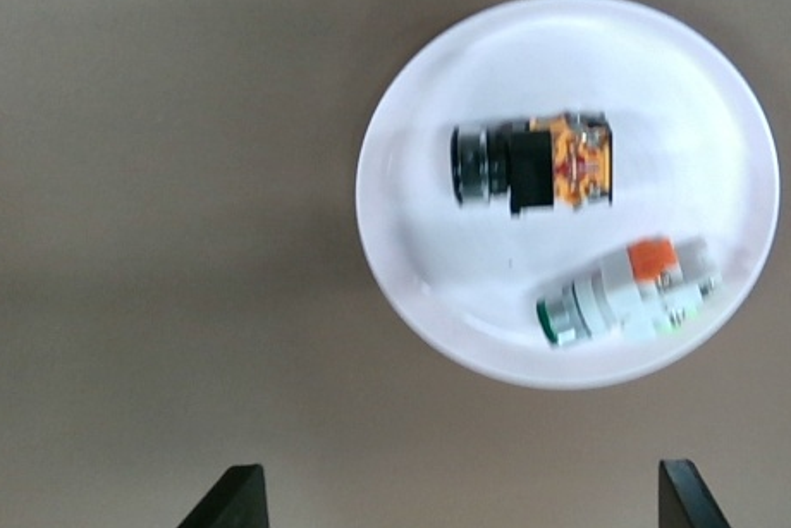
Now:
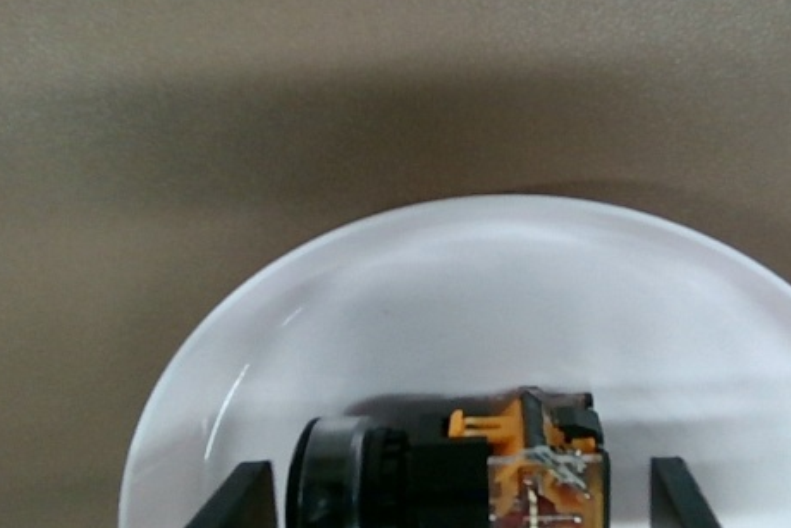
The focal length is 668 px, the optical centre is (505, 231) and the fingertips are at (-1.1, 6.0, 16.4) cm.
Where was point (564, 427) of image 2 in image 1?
[589, 123]
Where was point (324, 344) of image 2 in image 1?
[459, 89]
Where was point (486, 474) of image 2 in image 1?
[550, 143]
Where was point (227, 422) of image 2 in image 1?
[413, 129]
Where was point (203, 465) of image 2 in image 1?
[401, 153]
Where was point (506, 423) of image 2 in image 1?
[559, 123]
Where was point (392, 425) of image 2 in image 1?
[500, 127]
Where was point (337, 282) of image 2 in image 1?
[467, 51]
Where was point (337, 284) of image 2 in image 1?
[467, 52]
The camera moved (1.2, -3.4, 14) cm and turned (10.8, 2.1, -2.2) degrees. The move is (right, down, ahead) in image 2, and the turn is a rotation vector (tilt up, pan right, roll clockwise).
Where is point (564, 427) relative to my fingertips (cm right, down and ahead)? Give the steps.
Match in image 1: (589, 123)
Lens distortion: small
Corrected for the turn = (589, 123) rotated by (-10.8, -2.1, 2.2) degrees = (565, 253)
Parallax in y = 253 - 427 = -174 px
Pixels from centre = 253 - 231 = 22 px
Depth = (focal length × move down - pixels from centre × move ahead) / parallax = (668 × (-3.4) - 22 × 14) / (-174) = (-2271.2 - 308) / (-174) = -2579.2 / (-174) = 14.8 cm
Right of the camera = (x - centre x) × depth / focal length = (564 - 505) × 14.8 / 668 = 1.3 cm
Down from the camera = (y - centre y) × depth / focal length = (427 - 231) × 14.8 / 668 = 4.3 cm
From the fingertips = (right, down, depth) - fingertips = (1.3, 4.3, 14.8) - (-1.1, 6.0, 16.4) = (2.4, -1.7, -1.6) cm
Between the fingers? maybe
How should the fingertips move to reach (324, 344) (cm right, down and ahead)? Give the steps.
Match in image 1: (459, 89)
Lens distortion: small
Corrected for the turn = (459, 89) rotated by (-10.8, -2.1, 2.2) degrees = (439, 215)
Parallax in y = 215 - 344 = -129 px
Pixels from centre = 215 - 231 = -16 px
Depth = (focal length × move down - pixels from centre × move ahead) / parallax = (668 × (-3.4) - (-16) × 14) / (-129) = (-2271.2 - (-224)) / (-129) = -2047.2 / (-129) = 15.9 cm
Right of the camera = (x - centre x) × depth / focal length = (324 - 505) × 15.9 / 668 = -4.3 cm
Down from the camera = (y - centre y) × depth / focal length = (344 - 231) × 15.9 / 668 = 2.7 cm
From the fingertips = (right, down, depth) - fingertips = (-4.3, 2.7, 15.9) - (-1.1, 6.0, 16.4) = (-3.2, -3.3, -0.5) cm
Between the fingers? no
